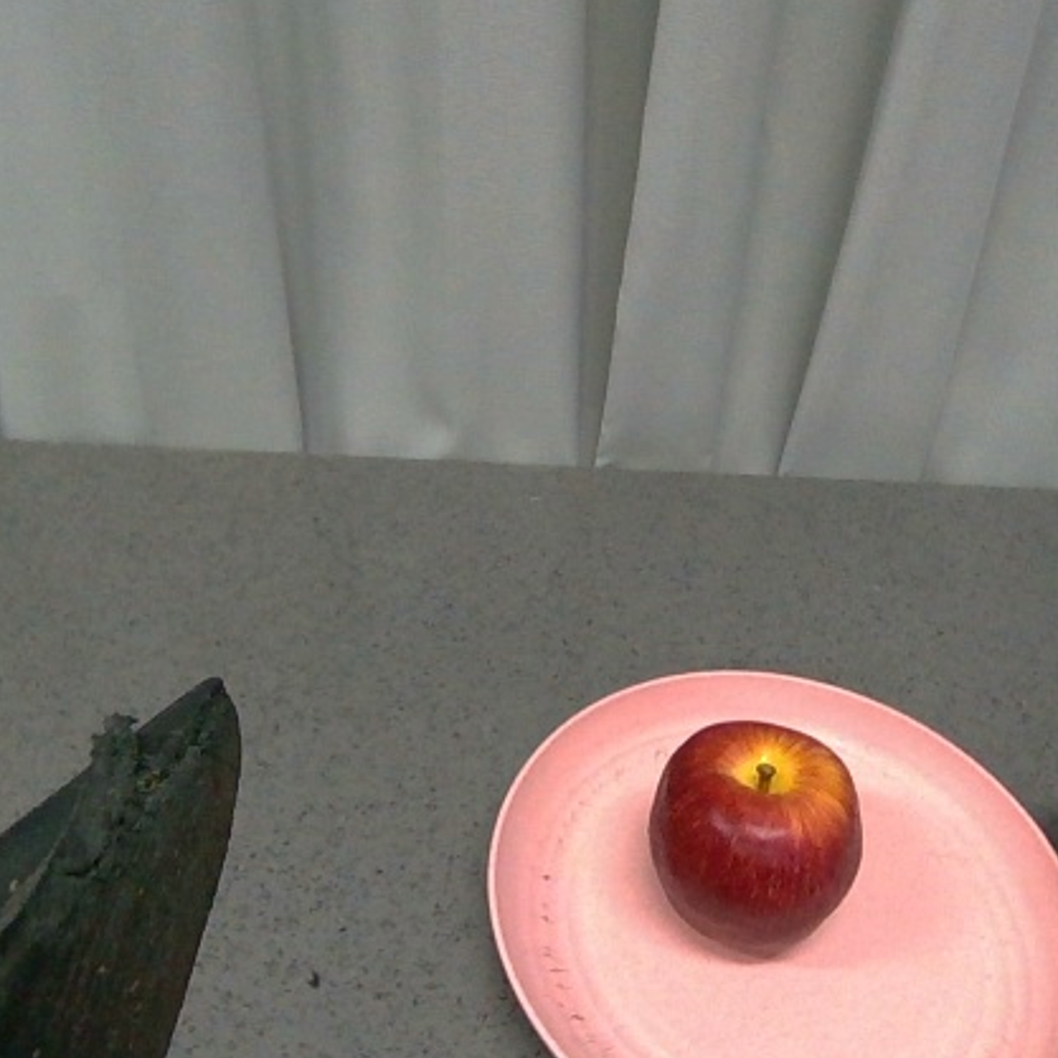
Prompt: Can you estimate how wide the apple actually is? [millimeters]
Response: 76 mm

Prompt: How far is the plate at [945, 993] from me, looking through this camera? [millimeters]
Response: 379 mm

